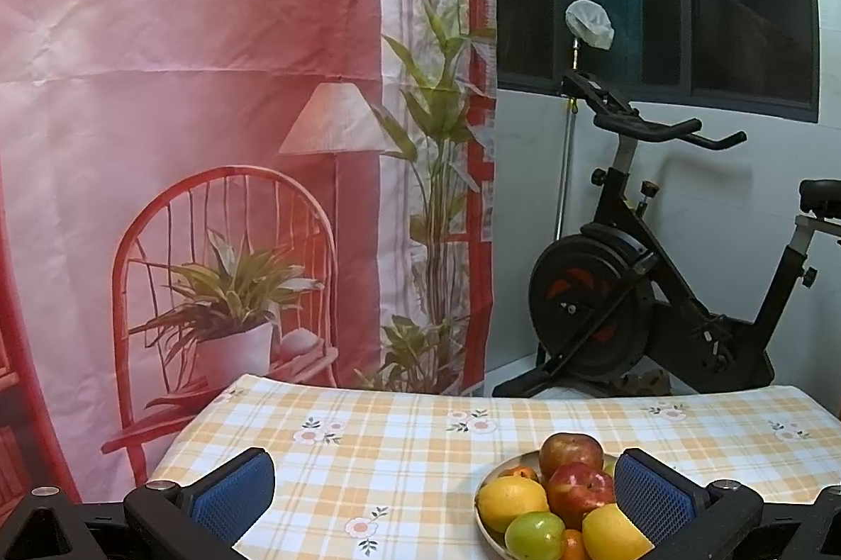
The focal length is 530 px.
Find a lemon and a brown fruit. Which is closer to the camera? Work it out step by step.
Lemon: at (510, 496), depth ≈ 44.6 cm
Brown fruit: at (565, 448), depth ≈ 50.5 cm
Compare the depths: 44.6 < 50.5
Closer to the camera: lemon
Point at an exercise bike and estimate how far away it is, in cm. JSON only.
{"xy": [600, 317], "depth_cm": 158.3}
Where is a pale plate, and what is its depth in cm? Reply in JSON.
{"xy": [530, 461], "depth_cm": 54.6}
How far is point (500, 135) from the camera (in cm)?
168.0
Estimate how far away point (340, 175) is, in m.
0.867
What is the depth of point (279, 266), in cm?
81.2
